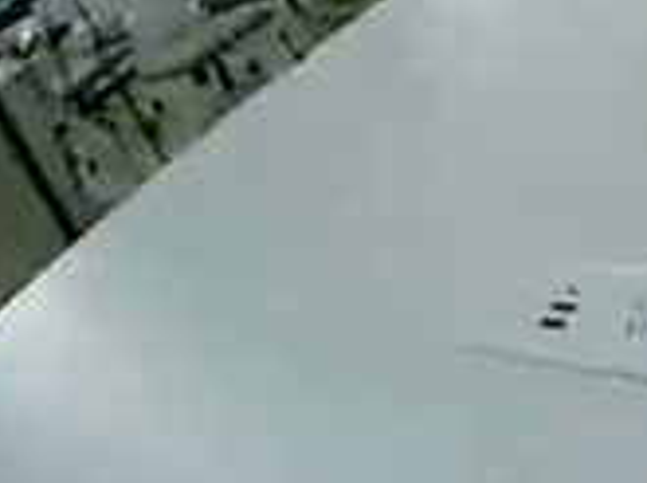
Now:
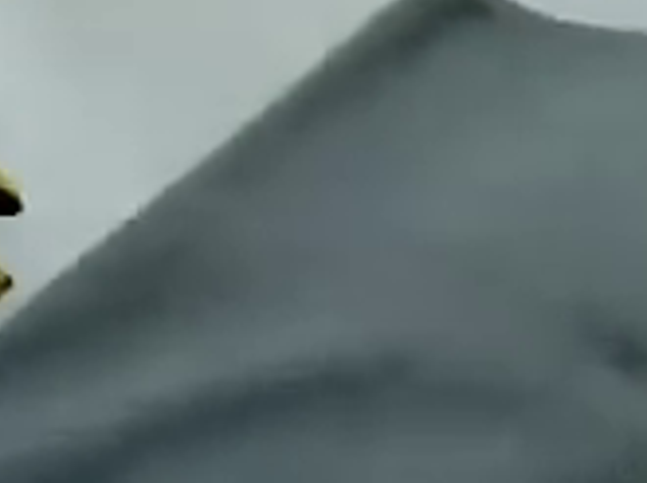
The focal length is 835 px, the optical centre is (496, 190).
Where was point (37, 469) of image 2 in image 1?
out of view
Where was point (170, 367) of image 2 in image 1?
out of view
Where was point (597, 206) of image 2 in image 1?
out of view
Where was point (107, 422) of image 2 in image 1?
out of view
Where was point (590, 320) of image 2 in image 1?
out of view
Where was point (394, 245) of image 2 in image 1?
out of view
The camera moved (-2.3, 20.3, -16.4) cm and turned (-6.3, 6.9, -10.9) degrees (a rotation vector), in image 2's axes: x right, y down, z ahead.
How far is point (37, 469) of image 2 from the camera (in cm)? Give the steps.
Match in image 1: out of view, so can't triangulate
Depth by eye: about 19.1 cm
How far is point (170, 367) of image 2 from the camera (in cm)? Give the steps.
Match in image 1: out of view, so can't triangulate
Depth by eye: about 22.4 cm
